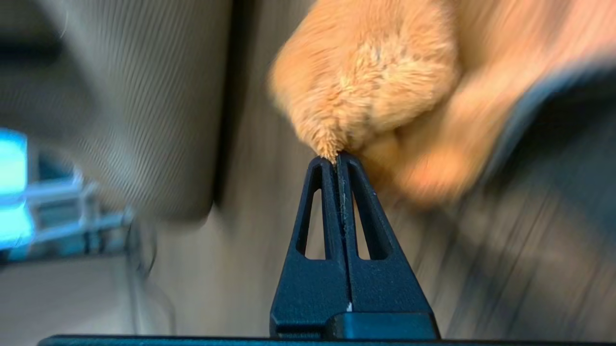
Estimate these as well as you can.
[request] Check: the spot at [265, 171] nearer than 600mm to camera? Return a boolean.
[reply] True
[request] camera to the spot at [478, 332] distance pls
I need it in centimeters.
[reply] Approx. 15.4cm.
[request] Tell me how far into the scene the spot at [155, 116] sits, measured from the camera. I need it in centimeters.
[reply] Approx. 27.4cm.
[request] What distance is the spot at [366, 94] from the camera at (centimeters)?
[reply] Approx. 12.5cm.
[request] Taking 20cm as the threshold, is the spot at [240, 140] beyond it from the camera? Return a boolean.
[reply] True
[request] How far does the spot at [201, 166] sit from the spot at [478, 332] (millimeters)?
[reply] Approx. 289mm.
